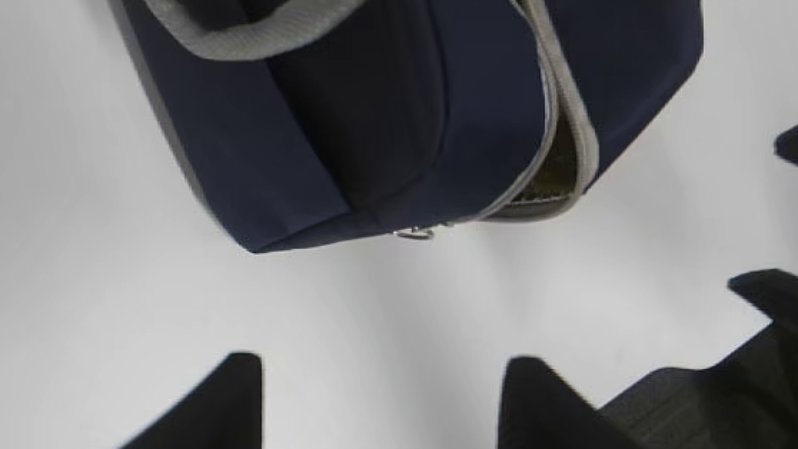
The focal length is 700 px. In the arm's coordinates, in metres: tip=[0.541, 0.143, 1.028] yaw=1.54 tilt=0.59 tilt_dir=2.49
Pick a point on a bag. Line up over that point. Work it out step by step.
Bag: pixel (348, 103)
Where the gripper would land: (199, 341)
Offset right in the picture ≈ 0.023 m
Offset up in the picture ≈ 0.084 m
Picture right, in the arm's axes = (cos(yaw), sin(yaw)) = (cos(1.54), sin(1.54)) = (0.031, 1.000)
Picture up, in the arm's axes = (-sin(yaw), cos(yaw)) = (-1.000, 0.031)
Move = offset right × picture right + offset up × picture up = 0.023 × (0.031, 1.000) + 0.084 × (-1.000, 0.031) = (-0.083, 0.026) m
Goal = tip + move = (0.541, 0.143) + (-0.083, 0.026) = (0.458, 0.169) m
Length of the move = √((-0.083)² + 0.026²) = 0.087 m
Lined up before the move (within 0.02 m)? 0.087 ≥ 0.02, so no
